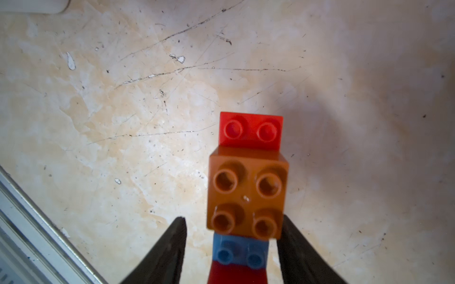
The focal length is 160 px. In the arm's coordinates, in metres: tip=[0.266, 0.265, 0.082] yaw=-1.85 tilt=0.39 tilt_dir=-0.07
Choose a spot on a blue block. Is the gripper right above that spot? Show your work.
Blue block: pixel (236, 250)
Spot straight below the gripper: (229, 230)
Offset right in the image ~ 0.005 m
Offset up in the image ~ 0.001 m
Image right, in the arm's axes = (cos(yaw), sin(yaw)) = (cos(-1.85), sin(-1.85)) = (-0.276, -0.961)
Image up, in the arm's axes = (-sin(yaw), cos(yaw)) = (0.961, -0.276)
Move = offset right * image right + offset up * image up = 0.005 * (-0.276, -0.961) + 0.001 * (0.961, -0.276) = (0.000, -0.005) m
Goal = tip + move = (0.266, 0.265) + (0.000, -0.005) = (0.266, 0.260) m
Length of the move = sqrt(0.000**2 + (-0.005)**2) = 0.005 m
Lined up (within 0.02 m)? 0.005 < 0.02, so yes
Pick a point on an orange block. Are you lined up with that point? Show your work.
Orange block: pixel (247, 173)
Spot straight below the gripper: (229, 230)
Offset right in the image ~ 0.010 m
Offset up in the image ~ 0.039 m
Image right, in the arm's axes = (cos(yaw), sin(yaw)) = (cos(-1.85), sin(-1.85)) = (-0.276, -0.961)
Image up, in the arm's axes = (-sin(yaw), cos(yaw)) = (0.961, -0.276)
Move = offset right * image right + offset up * image up = 0.010 * (-0.276, -0.961) + 0.039 * (0.961, -0.276) = (0.035, -0.020) m
Goal = tip + move = (0.266, 0.265) + (0.035, -0.020) = (0.301, 0.245) m
Length of the move = sqrt(0.035**2 + (-0.020)**2) = 0.040 m
Lined up (within 0.02 m)? 0.040 >= 0.02, so no
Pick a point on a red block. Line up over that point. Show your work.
Red block: pixel (247, 130)
Spot straight below the gripper: (229, 230)
Offset right in the image ~ 0.009 m
Offset up in the image ~ 0.056 m
Image right, in the arm's axes = (cos(yaw), sin(yaw)) = (cos(-1.85), sin(-1.85)) = (-0.276, -0.961)
Image up, in the arm's axes = (-sin(yaw), cos(yaw)) = (0.961, -0.276)
Move = offset right * image right + offset up * image up = 0.009 * (-0.276, -0.961) + 0.056 * (0.961, -0.276) = (0.051, -0.024) m
Goal = tip + move = (0.266, 0.265) + (0.051, -0.024) = (0.317, 0.241) m
Length of the move = sqrt(0.051**2 + (-0.024)**2) = 0.056 m
Lined up to begin with (within 0.02 m)? 0.056 >= 0.02, so no
